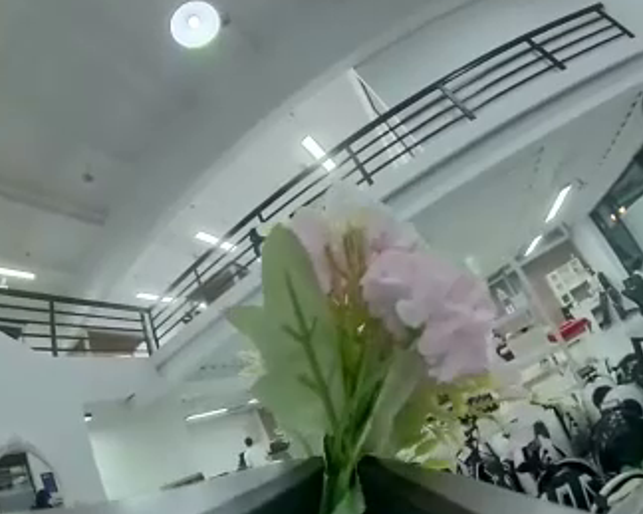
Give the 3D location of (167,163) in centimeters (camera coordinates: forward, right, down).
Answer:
(441.0, -234.1, -147.1)

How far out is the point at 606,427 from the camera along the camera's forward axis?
3.076 ft

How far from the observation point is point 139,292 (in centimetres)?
704.9

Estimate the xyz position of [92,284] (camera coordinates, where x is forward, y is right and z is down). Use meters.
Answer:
(5.295, -4.585, 0.389)

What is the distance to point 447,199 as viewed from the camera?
2.734m

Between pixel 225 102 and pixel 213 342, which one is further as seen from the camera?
pixel 225 102

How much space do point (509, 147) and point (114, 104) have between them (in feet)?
15.480

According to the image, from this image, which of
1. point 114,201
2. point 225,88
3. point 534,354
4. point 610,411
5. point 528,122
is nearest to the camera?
point 610,411

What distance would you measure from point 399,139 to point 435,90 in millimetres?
730

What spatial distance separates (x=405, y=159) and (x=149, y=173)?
381.0 centimetres

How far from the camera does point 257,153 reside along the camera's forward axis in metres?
5.447

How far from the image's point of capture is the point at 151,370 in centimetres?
377.3

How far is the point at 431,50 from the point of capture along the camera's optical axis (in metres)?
3.361

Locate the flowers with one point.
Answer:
(387, 298)

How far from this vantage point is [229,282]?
3.929 meters

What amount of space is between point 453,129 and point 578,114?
3.995 ft

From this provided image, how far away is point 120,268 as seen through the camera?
509.4cm

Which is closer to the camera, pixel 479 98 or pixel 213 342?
pixel 479 98
